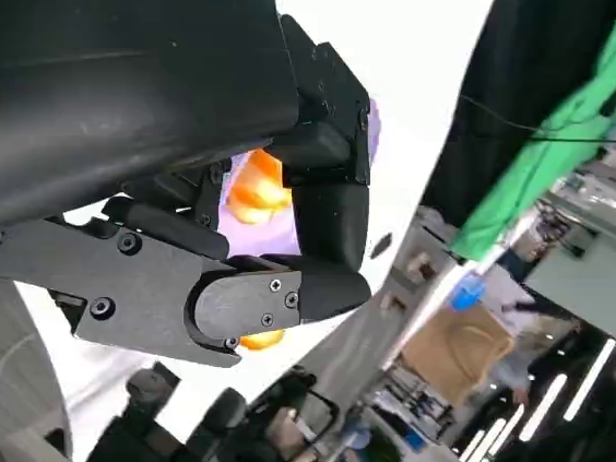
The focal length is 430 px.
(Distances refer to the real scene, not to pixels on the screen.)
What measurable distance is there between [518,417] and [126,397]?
5.400m

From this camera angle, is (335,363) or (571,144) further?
(335,363)

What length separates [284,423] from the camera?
184.5 cm

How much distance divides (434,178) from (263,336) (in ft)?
1.999

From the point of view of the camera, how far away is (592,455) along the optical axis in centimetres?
384.3

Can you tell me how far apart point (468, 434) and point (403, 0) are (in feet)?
18.816

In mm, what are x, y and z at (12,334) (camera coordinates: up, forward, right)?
(-293, 1186, -831)

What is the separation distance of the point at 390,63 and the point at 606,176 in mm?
6254

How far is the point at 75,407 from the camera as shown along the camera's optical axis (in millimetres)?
361

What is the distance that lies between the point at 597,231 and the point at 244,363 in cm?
125.3

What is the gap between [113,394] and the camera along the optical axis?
39.2cm

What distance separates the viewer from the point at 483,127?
800mm

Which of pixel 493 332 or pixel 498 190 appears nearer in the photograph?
pixel 498 190

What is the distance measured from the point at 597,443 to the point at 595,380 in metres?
0.782

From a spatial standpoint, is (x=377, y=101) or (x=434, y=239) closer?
(x=377, y=101)

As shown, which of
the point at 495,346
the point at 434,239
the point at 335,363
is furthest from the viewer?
the point at 335,363

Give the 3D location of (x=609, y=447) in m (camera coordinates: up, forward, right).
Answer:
(-1.924, 3.727, 2.674)

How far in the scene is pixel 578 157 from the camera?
1181 millimetres

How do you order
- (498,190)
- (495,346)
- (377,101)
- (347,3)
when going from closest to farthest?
(347,3)
(377,101)
(498,190)
(495,346)

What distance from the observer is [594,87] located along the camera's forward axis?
2.282 ft

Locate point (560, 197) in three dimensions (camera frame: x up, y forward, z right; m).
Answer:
(0.109, 1.378, 0.812)

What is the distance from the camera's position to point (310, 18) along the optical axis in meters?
0.287

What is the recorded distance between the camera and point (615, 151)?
222.35 inches
